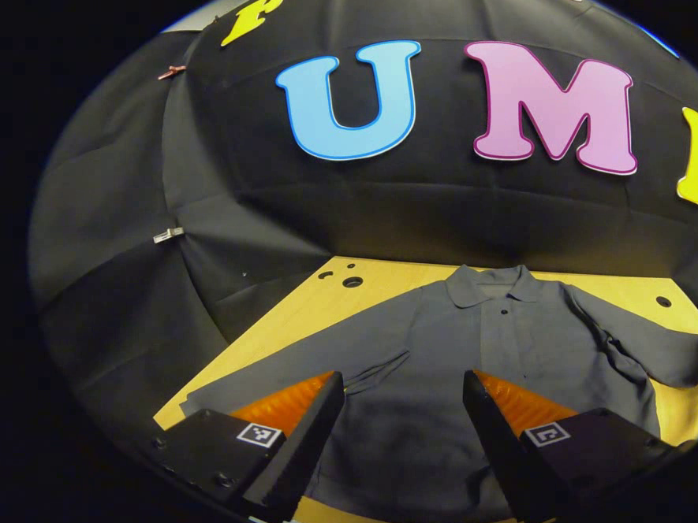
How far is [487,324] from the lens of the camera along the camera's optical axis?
1.322ft

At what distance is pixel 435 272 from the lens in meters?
0.606

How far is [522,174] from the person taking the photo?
14.80 inches

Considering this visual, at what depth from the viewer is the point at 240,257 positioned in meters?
0.773

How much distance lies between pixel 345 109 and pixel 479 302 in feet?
1.791

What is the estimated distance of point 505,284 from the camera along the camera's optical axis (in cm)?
49.8

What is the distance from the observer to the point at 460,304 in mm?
465

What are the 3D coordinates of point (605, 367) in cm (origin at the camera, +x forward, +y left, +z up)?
(18.9, -36.0, -18.3)

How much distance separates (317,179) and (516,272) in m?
0.559

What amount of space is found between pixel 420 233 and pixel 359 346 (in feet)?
1.098

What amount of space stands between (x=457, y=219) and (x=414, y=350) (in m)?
0.337

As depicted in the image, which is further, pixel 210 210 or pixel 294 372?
pixel 210 210

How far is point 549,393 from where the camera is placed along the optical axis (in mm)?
212

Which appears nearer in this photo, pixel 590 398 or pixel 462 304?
pixel 590 398

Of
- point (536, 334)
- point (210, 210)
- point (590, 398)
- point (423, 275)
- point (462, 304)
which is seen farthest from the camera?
point (210, 210)

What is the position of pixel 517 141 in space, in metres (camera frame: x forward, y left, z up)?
(0.335, -0.292, 0.258)

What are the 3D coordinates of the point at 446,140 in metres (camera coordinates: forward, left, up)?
(0.407, -0.175, 0.268)

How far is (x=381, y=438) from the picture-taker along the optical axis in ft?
0.793

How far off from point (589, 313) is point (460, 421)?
1.170ft

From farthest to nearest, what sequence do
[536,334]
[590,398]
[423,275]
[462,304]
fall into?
[423,275], [462,304], [536,334], [590,398]

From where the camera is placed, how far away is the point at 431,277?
58.9cm

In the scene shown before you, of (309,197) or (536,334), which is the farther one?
(309,197)

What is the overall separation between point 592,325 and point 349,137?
655 mm
